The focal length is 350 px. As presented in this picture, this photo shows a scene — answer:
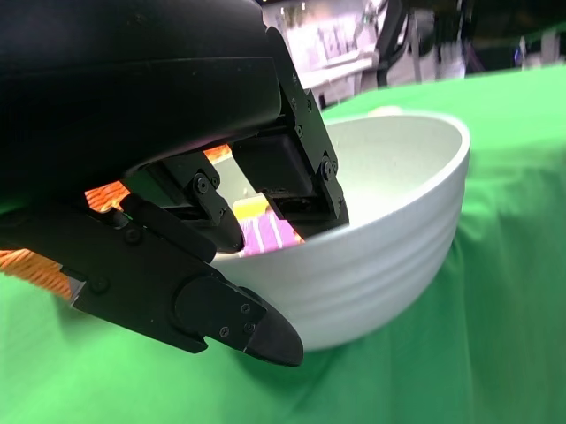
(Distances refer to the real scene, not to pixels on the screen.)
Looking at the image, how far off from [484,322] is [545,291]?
41 millimetres

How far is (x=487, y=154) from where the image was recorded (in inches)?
14.68

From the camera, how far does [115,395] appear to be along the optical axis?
0.736 feet

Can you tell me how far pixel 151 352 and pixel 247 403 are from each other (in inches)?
3.86

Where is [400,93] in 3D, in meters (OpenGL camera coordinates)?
(0.252, 0.271, -0.783)

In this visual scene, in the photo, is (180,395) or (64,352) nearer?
(180,395)

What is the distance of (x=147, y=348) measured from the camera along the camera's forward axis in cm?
25.7

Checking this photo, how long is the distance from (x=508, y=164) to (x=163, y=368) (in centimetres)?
35.3

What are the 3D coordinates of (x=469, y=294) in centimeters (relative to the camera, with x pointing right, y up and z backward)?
(12.1, -5.5, -23.2)

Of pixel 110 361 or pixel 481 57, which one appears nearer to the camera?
pixel 110 361

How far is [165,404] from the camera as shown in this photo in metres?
0.206

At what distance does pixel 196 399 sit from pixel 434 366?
14.1cm

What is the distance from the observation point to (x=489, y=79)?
66.5cm

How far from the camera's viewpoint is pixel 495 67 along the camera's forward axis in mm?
2525

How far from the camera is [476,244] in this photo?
0.839 ft

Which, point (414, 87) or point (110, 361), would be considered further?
point (414, 87)

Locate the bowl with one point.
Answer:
(389, 239)

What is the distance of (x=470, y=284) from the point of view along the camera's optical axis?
0.773ft
